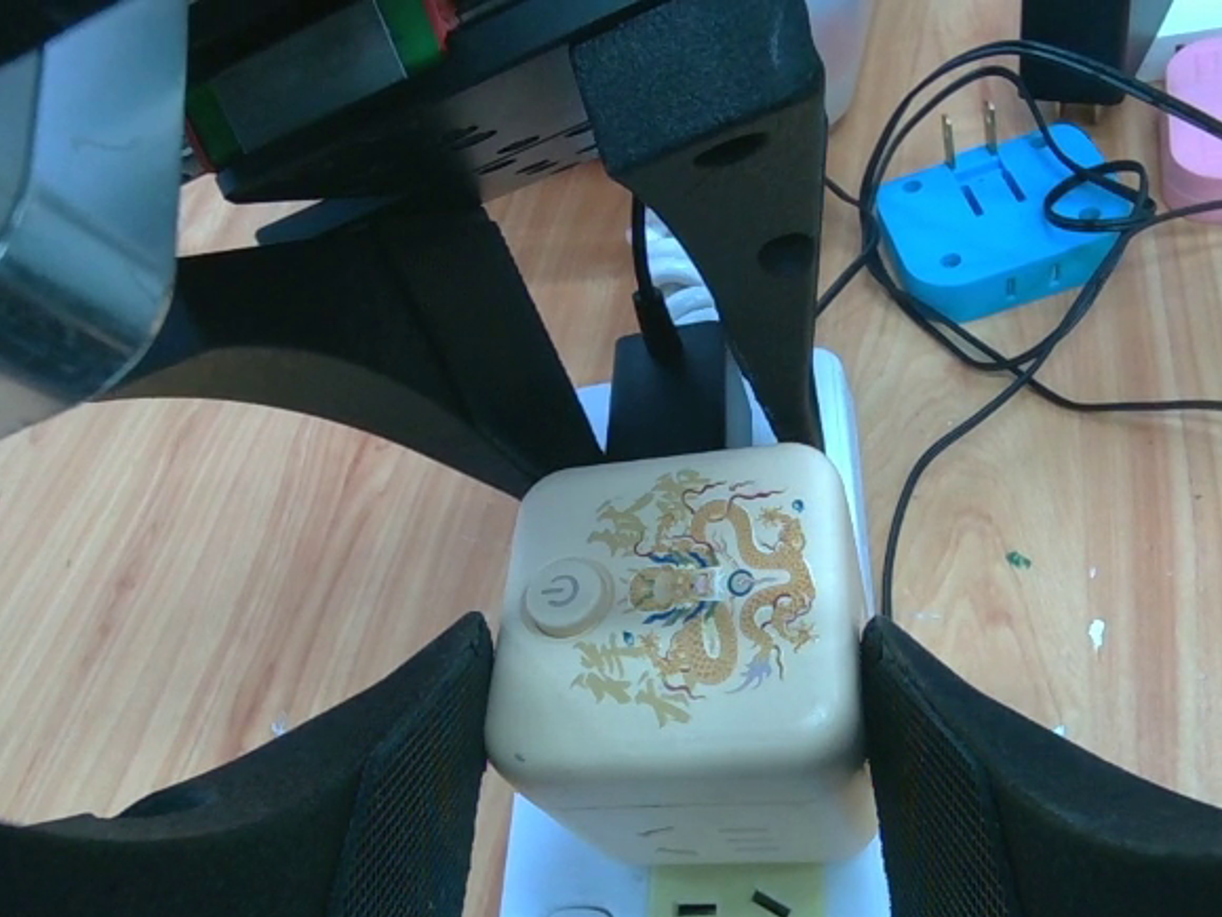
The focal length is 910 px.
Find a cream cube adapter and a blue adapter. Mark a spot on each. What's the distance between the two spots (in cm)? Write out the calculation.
Cream cube adapter: at (683, 612), depth ≈ 13.6 cm
Blue adapter: at (987, 258), depth ≈ 25.7 cm
Gap across the image ≈ 12.2 cm
Depth gap = 25.7 - 13.6 = 12.1 cm
Distance = √(gap across the image² + depth gap²) = √(12.2² + 12.1²) = 17.2 cm
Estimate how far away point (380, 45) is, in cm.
8.4
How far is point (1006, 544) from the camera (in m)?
0.226
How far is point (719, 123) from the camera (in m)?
0.085
